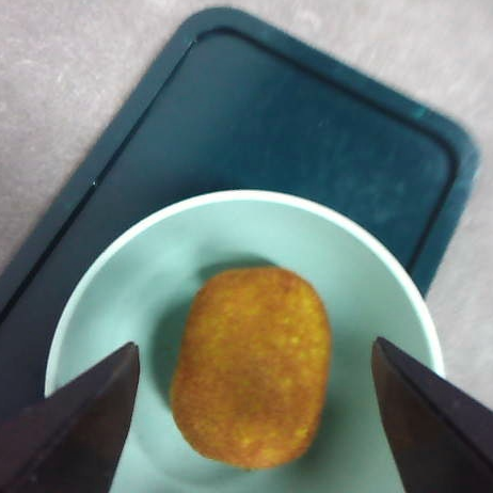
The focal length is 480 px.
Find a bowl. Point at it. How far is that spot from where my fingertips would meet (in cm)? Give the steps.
Where the fingertips would meet: at (261, 354), depth ≈ 12.3 cm
Bowl: at (134, 295), depth ≈ 18.5 cm
Ahead = object depth - fingertip depth = 18.5 - 12.3 = 6.2 cm
Right of the fingertips ≈ -4.8 cm
Down from the fingertips ≈ -0.8 cm
Distance = sqrt(ahead^2 + right^2 + down^2) = sqrt(6.2^2 + (-4.8)^2 + (-0.8)^2) = 7.9 cm
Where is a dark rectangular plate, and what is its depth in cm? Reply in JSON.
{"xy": [239, 108], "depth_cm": 23.9}
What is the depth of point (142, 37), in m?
0.249
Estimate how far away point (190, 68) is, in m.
0.243
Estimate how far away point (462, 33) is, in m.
0.262
